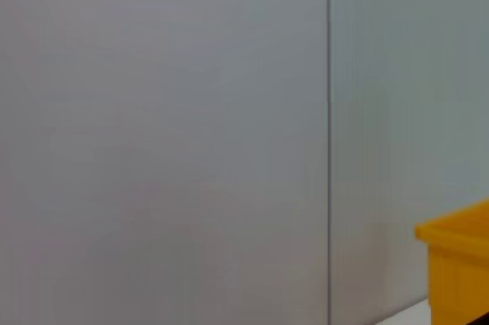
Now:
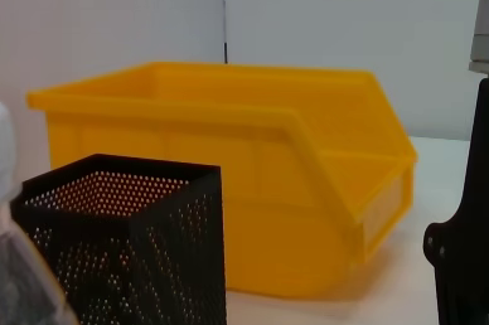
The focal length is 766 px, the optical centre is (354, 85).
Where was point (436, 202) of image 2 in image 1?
out of view
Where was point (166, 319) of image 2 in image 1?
out of view
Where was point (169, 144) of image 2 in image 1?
out of view
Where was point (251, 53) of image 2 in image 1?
out of view
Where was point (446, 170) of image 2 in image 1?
out of view
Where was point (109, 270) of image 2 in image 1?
out of view
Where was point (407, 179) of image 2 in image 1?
out of view
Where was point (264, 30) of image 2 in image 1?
out of view
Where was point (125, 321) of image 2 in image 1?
out of view
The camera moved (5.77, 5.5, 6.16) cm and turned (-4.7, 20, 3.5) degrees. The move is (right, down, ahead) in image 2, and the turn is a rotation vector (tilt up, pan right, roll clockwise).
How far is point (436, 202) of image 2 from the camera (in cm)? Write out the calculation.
Match in image 1: out of view, so can't triangulate
Depth by eye ≈ 63.6 cm
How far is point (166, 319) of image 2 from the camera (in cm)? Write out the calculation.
Match in image 1: out of view, so can't triangulate
Depth by eye ≈ 32.0 cm
